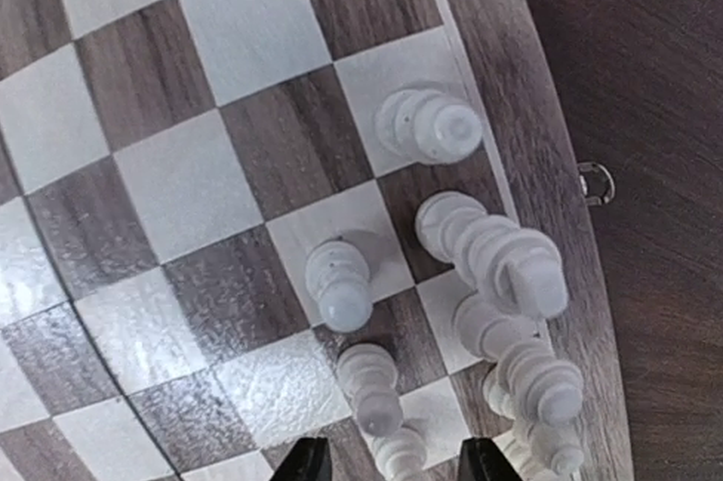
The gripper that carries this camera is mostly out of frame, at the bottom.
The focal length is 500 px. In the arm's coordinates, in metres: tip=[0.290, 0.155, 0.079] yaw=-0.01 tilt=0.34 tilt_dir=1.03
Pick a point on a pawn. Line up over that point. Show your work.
Pawn: pixel (368, 373)
Where the gripper would land: (376, 407)
Gap right in the picture: about -0.001 m
Gap up in the picture: about 0.005 m
Picture right, in the arm's axes = (cos(yaw), sin(yaw)) = (cos(-0.01), sin(-0.01)) = (1.000, -0.010)
Picture up, in the arm's axes = (-sin(yaw), cos(yaw)) = (0.010, 1.000)
Move = gap right * picture right + gap up * picture up = -0.001 * (1.000, -0.010) + 0.005 * (0.010, 1.000) = (-0.001, 0.005) m
Target = tip + move = (0.290, 0.155) + (-0.001, 0.005) = (0.289, 0.160) m
Distance to move = sqrt((-0.001)^2 + 0.005^2) = 0.005 m
Lined up before moving (within 0.02 m)? 0.005 < 0.02, so yes
